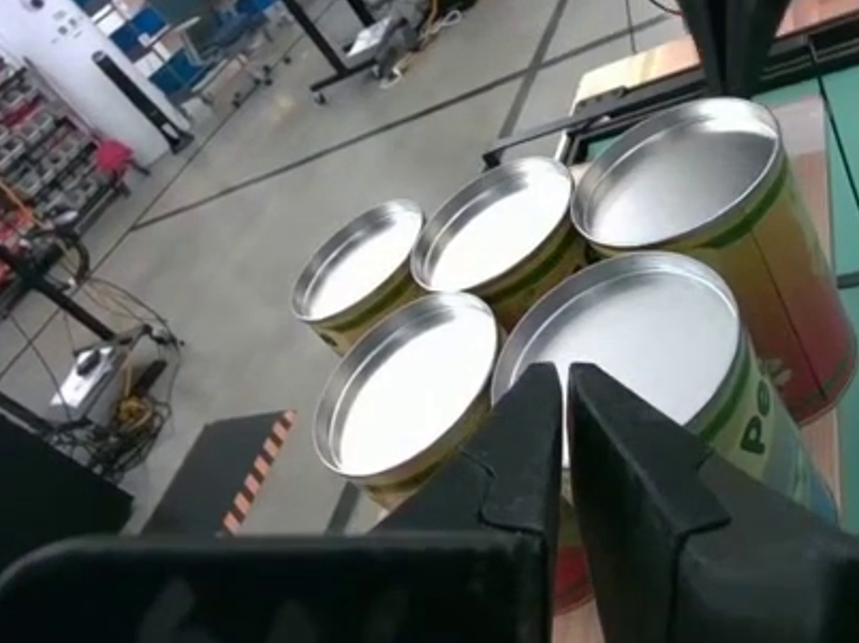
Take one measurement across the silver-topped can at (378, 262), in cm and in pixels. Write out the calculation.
Physical size: about 6.0 cm
Edge pixels: (303, 320), (420, 230)
Size in the image = sqrt((420 - 303)^2 + (320 - 230)^2) = 148 px
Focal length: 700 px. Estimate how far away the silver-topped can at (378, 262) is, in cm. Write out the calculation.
Distance = focal length * physical size / size in the image = 700 * 6.0 / 148 = 28.4 cm
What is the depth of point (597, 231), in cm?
21.6
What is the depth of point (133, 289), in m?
3.911
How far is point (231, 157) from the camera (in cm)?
476.9
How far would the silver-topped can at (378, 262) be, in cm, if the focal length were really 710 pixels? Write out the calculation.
Distance = focal length * physical size / size in the image = 710 * 6.0 / 148 = 28.8 cm
